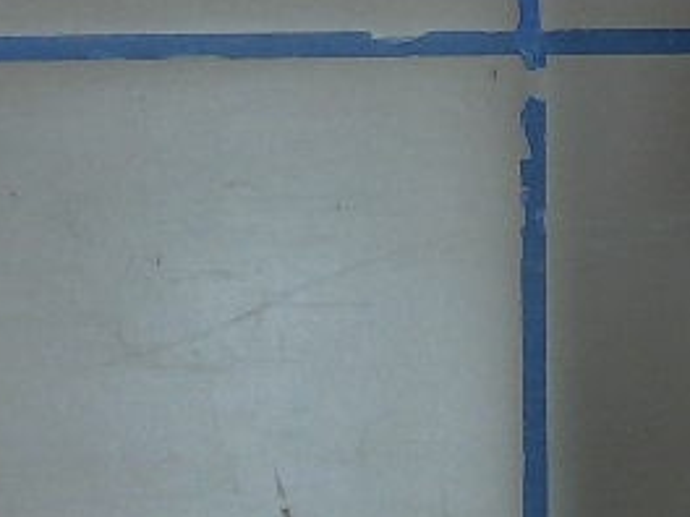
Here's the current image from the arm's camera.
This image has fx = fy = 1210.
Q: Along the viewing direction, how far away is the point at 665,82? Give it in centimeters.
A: approx. 46.9 cm
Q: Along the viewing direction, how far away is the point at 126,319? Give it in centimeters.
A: approx. 51.2 cm
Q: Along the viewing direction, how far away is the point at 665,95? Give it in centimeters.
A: approx. 46.9 cm
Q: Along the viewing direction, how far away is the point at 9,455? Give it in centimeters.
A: approx. 52.7 cm
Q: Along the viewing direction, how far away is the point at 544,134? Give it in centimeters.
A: approx. 47.8 cm
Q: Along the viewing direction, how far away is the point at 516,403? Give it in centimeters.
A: approx. 49.7 cm
